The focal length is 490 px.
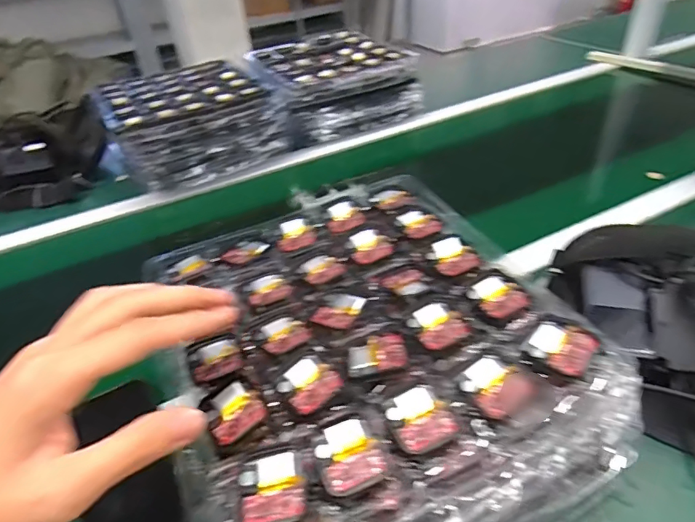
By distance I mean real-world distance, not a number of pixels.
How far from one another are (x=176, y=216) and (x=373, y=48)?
520 mm

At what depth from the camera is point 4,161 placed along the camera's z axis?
0.819m

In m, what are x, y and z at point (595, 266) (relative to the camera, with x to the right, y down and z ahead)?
(0.257, 0.006, 0.506)

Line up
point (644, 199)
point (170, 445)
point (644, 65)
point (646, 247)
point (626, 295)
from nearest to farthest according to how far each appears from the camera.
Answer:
point (170, 445)
point (626, 295)
point (646, 247)
point (644, 199)
point (644, 65)

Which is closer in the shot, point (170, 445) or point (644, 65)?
point (170, 445)

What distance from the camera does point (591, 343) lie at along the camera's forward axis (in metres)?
0.296

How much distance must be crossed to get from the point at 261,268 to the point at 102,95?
2.183 feet

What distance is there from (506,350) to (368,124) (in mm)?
700

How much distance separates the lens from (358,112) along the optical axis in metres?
0.924

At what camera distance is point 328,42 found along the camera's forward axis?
1060 mm

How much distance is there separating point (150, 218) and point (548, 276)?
2.022ft

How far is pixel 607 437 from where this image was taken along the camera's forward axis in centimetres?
32.5

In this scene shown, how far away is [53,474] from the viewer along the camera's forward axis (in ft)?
0.714

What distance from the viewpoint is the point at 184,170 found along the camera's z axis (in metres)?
0.806

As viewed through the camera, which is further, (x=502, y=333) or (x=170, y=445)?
(x=502, y=333)

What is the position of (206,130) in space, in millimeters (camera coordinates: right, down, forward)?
(-226, -210, 783)

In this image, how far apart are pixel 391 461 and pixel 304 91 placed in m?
0.728

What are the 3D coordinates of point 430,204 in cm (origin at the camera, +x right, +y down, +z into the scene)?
(7.7, -5.2, 45.3)

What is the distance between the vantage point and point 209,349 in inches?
13.40

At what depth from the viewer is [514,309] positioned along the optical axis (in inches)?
13.17

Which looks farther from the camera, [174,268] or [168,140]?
[168,140]

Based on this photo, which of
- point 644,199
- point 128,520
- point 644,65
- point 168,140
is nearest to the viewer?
point 128,520

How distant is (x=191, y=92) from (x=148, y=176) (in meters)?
0.172
